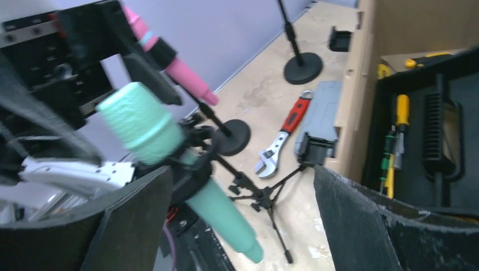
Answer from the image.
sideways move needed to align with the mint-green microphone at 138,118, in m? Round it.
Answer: 0.07 meters left.
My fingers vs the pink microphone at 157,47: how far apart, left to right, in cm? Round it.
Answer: 14 centimeters left.
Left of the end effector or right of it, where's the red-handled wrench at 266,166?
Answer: Right.
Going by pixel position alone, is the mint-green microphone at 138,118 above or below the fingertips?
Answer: Above.
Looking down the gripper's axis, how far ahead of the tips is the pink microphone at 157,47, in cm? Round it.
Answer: 30 centimeters.
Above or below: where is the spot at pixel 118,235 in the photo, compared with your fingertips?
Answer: Below.
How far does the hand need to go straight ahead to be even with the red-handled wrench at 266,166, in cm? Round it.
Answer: 26 centimeters.
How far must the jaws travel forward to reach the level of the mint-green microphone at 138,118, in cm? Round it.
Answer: 5 centimeters.
